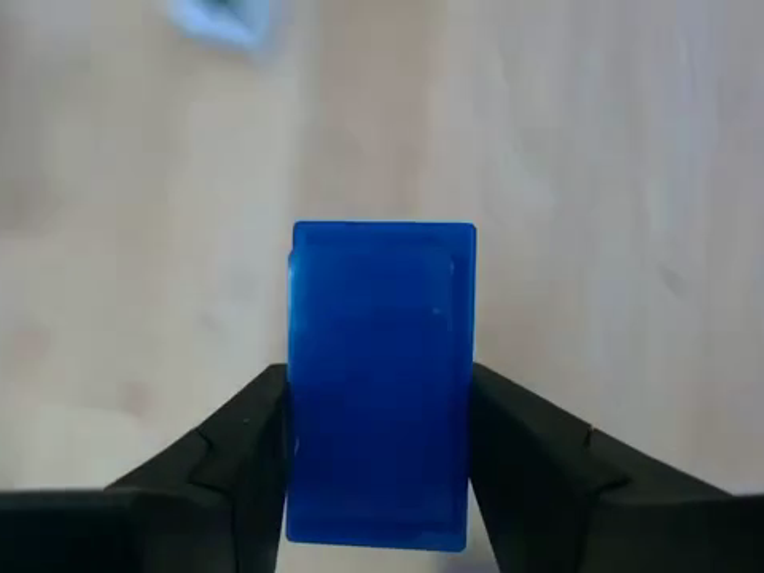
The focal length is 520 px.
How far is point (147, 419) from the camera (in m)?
0.198
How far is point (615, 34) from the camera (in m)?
0.176
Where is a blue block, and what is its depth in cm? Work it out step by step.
Pixel: (381, 276)
Opposite edges: (289, 385), (467, 386)
Apparent span = sqrt((467 - 289)^2 + (386 - 385)^2) = 178 px
Real span ≈ 3.2 cm
Depth = focal length * real span / apparent span = 520 * 3.2 / 178 = 9.3 cm
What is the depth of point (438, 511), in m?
0.091
